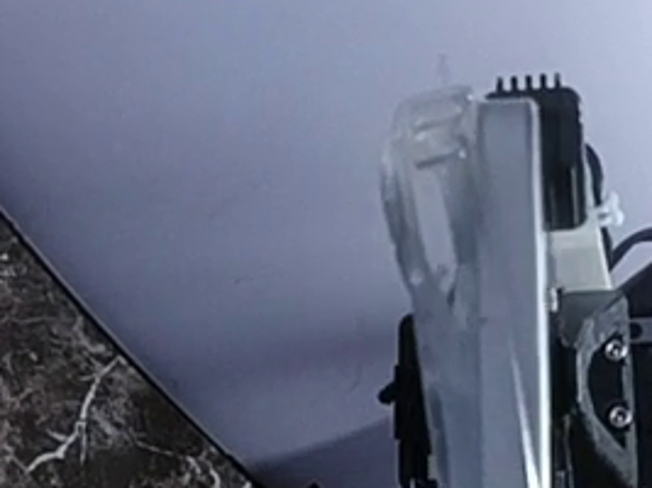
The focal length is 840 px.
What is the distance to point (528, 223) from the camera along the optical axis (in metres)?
0.094

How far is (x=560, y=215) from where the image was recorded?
0.907 feet

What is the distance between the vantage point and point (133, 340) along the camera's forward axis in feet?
2.760

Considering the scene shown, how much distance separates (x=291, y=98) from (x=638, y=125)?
312 millimetres

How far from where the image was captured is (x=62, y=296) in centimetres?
75.8

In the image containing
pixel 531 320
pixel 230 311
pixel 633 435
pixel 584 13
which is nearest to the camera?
pixel 531 320

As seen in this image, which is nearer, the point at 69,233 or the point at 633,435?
the point at 633,435

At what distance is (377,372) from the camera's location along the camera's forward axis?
2.633 ft

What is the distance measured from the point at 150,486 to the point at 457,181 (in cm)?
63.5

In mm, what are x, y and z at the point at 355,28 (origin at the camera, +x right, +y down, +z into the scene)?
(24, -189, 722)

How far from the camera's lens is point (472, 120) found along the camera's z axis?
3.87 inches

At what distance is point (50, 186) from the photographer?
0.817 m

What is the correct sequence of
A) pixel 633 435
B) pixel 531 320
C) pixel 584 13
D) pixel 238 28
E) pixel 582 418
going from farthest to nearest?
pixel 238 28 → pixel 584 13 → pixel 633 435 → pixel 582 418 → pixel 531 320

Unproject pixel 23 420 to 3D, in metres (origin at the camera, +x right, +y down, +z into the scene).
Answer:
(-0.234, 0.138, 0.612)

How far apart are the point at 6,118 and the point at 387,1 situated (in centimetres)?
40.4

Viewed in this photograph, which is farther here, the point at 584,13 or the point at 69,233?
the point at 69,233

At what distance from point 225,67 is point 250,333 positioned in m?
0.254

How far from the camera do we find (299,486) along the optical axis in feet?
2.796

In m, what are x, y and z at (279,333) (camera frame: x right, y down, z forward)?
(-0.045, 0.086, 0.810)

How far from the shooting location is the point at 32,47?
30.95 inches

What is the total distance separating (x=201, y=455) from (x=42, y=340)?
177 millimetres

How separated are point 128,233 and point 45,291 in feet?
0.359
